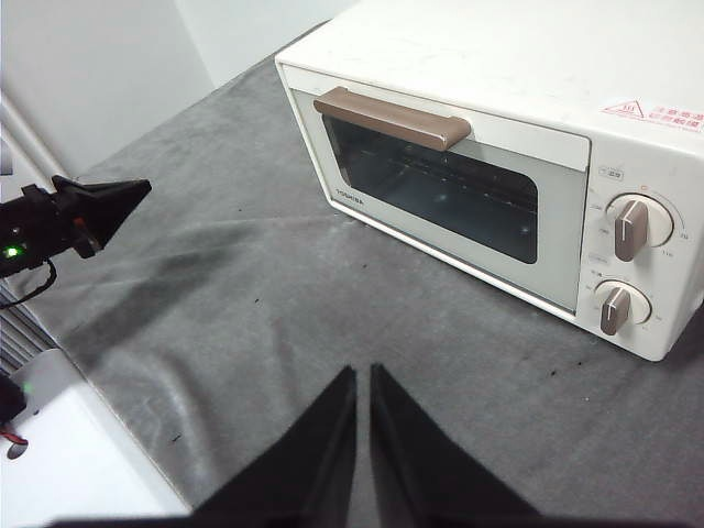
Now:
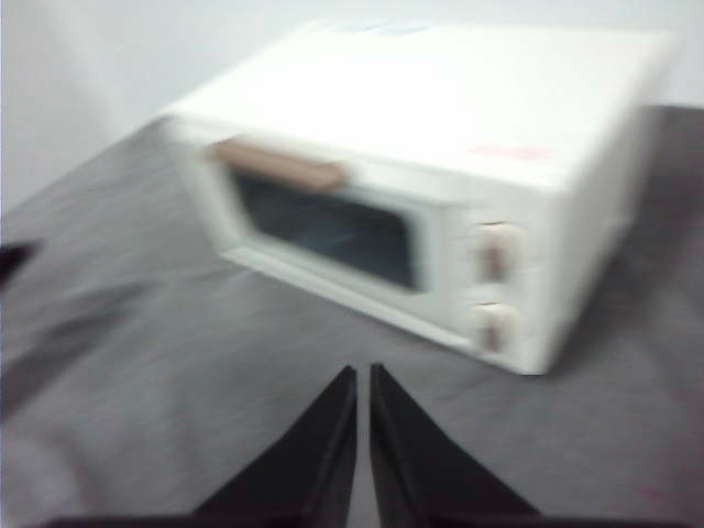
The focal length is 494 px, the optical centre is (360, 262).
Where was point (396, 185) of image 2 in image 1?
[526, 146]
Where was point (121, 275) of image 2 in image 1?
[228, 217]
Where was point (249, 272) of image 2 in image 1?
[352, 223]
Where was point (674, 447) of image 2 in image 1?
out of view
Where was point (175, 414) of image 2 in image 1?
[277, 353]
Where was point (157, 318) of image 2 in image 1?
[261, 261]
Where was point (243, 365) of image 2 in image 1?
[341, 314]
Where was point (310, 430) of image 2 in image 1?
on the gripper
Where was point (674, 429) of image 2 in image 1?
out of view
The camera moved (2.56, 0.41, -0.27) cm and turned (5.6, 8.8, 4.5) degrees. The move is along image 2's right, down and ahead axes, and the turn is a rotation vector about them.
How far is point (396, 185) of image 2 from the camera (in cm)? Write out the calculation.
Match in image 1: (526, 146)
Lens distortion: small
With the camera's turn undone = (526, 146) rotated by (-5.6, -8.8, -4.5) degrees = (436, 190)
Disparity in x = 436 - 396 = 40 px
Pixels from centre = 436 - 360 = 76 px
Depth = (focal length × move right - pixels from centre × move ahead) / disparity = (494 × 2.56 - 76 × (-0.27)) / 40 = (1264.64 - (-20.52)) / 40 = 1285.16 / 40 = 32.1 cm
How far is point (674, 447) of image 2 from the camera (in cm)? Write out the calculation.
Match in image 1: out of view, so can't triangulate
Estimated depth ≈ 34.8 cm
